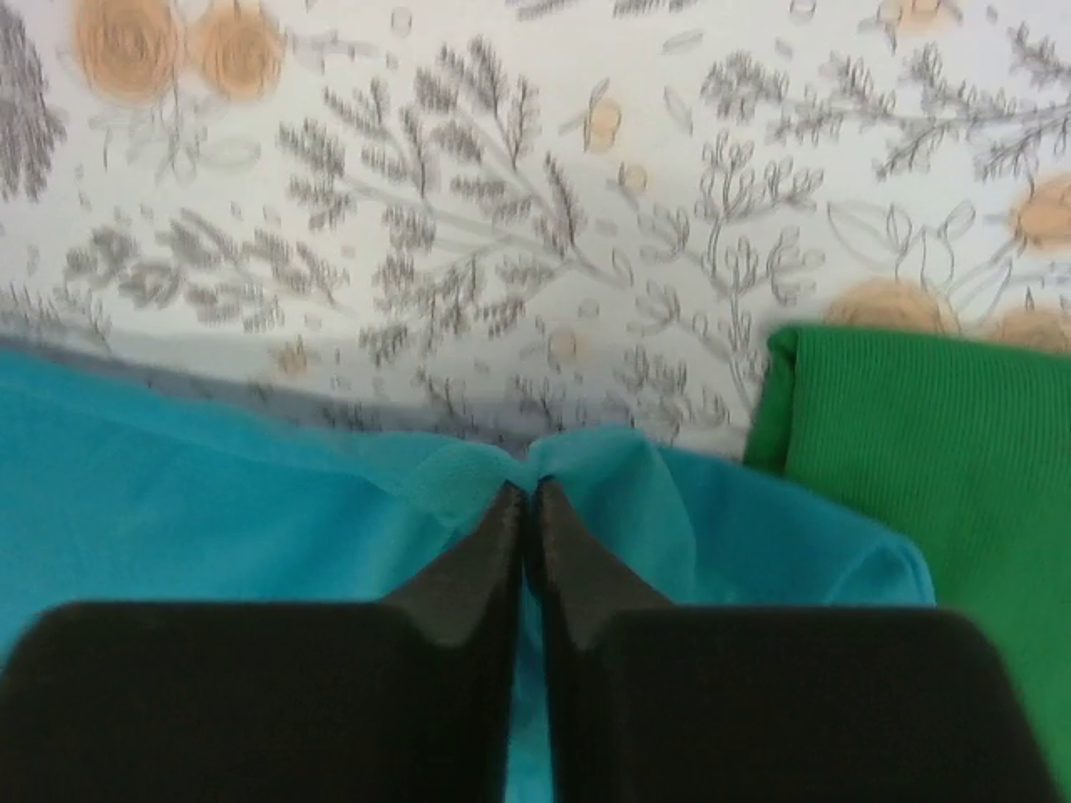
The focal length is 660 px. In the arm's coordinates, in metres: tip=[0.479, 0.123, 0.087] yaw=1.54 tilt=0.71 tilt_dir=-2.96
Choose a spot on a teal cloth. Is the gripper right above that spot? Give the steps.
Teal cloth: at (139, 494)
Spot straight below the gripper: (570, 430)
Gap right in the image ≈ -0.165 m
Gap up in the image ≈ -0.032 m
Image right, in the arm's axes = (cos(yaw), sin(yaw)) = (cos(1.54), sin(1.54)) = (0.031, 1.000)
Image up, in the arm's axes = (-sin(yaw), cos(yaw)) = (-1.000, 0.031)
Move = gap right · image right + gap up · image up = -0.165 · (0.031, 1.000) + (-0.032) · (-1.000, 0.031) = (0.027, -0.166) m
New position = tip + move = (0.479, 0.123) + (0.027, -0.166) = (0.506, -0.043) m
Length of the move = √(0.027² + (-0.166)²) = 0.168 m
Lined up (within 0.02 m)? 0.168 ≥ 0.02, so no
